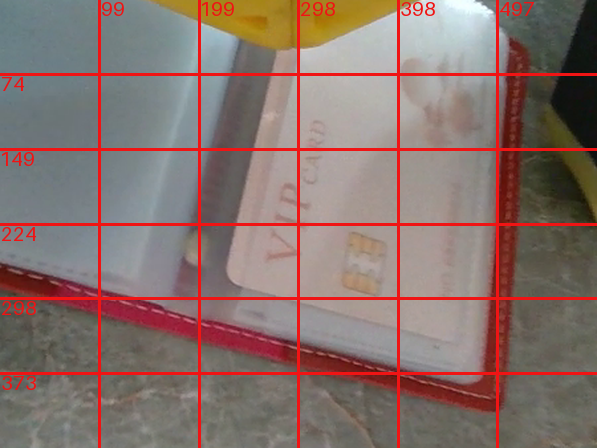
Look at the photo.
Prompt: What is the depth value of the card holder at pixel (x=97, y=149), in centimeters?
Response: It's about 9 centimeters away.

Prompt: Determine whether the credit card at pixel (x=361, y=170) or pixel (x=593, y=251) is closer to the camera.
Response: The credit card at pixel (x=361, y=170) sits closer.

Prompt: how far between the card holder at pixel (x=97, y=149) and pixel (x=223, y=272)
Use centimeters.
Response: Estimated: 3 centimeters.

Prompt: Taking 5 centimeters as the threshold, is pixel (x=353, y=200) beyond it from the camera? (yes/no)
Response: yes

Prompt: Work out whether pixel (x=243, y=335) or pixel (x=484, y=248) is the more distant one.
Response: Pixel (x=484, y=248), it's more distant.

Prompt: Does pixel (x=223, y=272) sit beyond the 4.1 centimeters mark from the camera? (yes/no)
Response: yes

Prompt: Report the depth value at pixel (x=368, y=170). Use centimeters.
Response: The camera is 12 centimeters from pixel (x=368, y=170).

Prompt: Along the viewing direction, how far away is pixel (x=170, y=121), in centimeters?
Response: It's about 10 centimeters away.

